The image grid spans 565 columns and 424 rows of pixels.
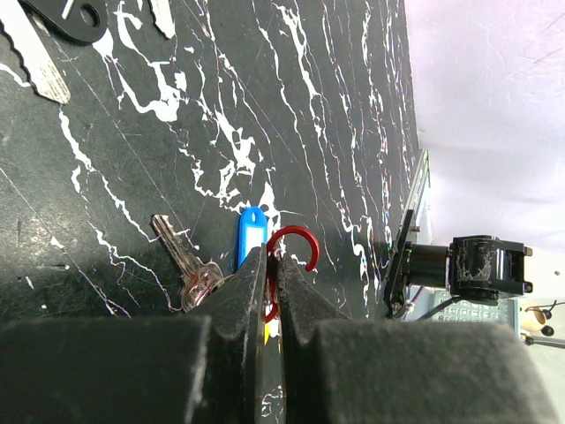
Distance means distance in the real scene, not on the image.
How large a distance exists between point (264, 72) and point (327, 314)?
154mm

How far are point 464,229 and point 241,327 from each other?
0.828 m

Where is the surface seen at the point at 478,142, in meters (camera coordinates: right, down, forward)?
(0.378, -0.134, 0.640)

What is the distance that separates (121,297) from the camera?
0.119 metres

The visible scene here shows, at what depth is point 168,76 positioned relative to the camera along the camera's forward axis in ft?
0.442

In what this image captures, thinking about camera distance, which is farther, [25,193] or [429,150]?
[429,150]

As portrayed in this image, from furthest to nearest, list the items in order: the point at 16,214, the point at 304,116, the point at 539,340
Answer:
the point at 539,340 > the point at 304,116 > the point at 16,214

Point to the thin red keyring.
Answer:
(298, 240)

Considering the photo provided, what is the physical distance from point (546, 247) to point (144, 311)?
84.5cm

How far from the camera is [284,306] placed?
86 mm

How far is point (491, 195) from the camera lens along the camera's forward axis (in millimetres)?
696

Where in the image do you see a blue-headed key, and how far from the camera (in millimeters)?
(252, 237), 180 millimeters

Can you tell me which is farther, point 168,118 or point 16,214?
point 168,118

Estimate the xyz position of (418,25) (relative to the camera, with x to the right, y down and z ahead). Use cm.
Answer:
(23.1, -30.7, 55.5)

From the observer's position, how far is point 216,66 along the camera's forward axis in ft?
0.522

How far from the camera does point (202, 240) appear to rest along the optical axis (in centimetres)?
15.4

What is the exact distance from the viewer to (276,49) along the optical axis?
0.205m

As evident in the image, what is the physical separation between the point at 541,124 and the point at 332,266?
53.3 cm

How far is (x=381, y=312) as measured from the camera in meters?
0.438

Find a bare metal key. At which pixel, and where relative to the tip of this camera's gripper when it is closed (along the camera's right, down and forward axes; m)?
(187,268), offset (-0.035, 0.003, -0.006)
